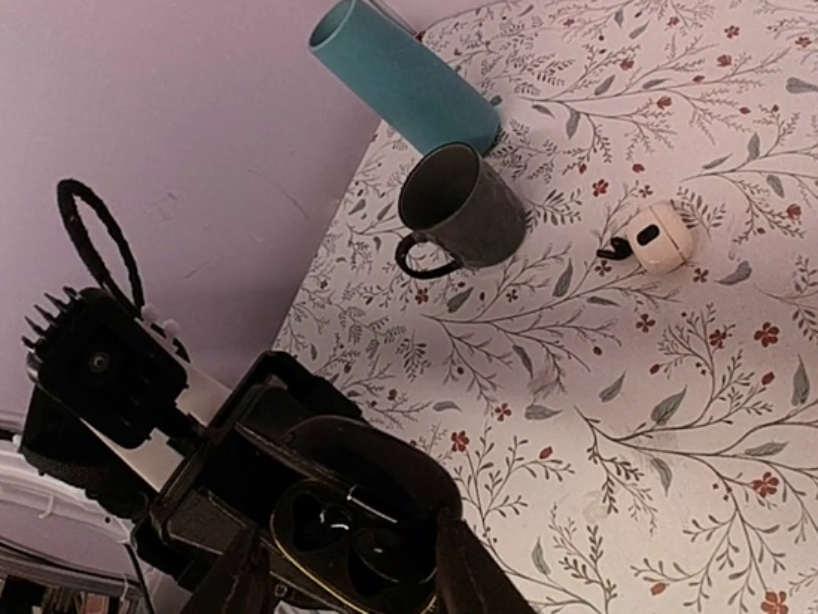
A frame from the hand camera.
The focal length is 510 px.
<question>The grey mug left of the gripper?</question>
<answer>No</answer>
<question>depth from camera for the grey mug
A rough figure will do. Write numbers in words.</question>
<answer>Forty centimetres</answer>
